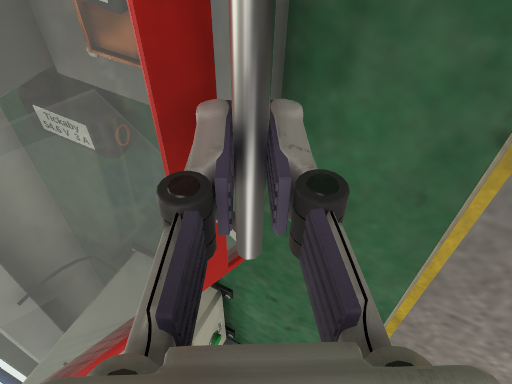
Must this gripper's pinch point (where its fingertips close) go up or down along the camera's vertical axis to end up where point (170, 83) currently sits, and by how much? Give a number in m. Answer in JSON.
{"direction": "up", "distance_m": 0.025}

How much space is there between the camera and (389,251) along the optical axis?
17.19 inches

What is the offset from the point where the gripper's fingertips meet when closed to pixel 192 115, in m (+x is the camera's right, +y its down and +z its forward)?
(-0.024, -0.017, 0.023)

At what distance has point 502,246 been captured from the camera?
4.566 ft

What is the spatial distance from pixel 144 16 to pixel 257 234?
92 millimetres

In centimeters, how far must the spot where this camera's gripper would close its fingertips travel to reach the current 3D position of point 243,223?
3.5

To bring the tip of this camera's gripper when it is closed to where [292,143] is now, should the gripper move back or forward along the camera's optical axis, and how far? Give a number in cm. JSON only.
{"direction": "back", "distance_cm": 1.8}

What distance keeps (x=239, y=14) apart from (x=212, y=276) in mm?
194

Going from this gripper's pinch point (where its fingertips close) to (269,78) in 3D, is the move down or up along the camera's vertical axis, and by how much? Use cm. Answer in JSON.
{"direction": "up", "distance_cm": 1.8}

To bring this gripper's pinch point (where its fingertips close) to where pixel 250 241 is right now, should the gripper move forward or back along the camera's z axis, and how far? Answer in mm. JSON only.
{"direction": "forward", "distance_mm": 30}

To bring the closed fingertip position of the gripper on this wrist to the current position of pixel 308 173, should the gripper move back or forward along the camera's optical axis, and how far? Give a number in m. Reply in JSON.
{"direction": "back", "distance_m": 0.029}

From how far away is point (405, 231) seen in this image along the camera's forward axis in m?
0.404

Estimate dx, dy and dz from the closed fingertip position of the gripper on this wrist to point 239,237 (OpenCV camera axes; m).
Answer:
(-0.005, 0.034, 0.031)

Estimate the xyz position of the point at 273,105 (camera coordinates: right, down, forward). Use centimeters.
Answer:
(0.6, -3.0, 13.3)

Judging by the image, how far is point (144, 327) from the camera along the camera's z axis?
0.080 meters

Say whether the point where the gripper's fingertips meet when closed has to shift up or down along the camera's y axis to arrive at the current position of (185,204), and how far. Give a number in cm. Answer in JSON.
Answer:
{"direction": "down", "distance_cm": 1.8}

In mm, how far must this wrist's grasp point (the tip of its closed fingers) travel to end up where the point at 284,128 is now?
18

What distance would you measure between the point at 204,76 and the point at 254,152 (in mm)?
45

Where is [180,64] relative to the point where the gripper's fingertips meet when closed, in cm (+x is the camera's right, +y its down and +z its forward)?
(-2.5, -3.2, 0.4)

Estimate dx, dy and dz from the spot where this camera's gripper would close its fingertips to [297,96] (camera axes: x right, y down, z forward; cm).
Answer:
(4.0, -7.3, 21.6)
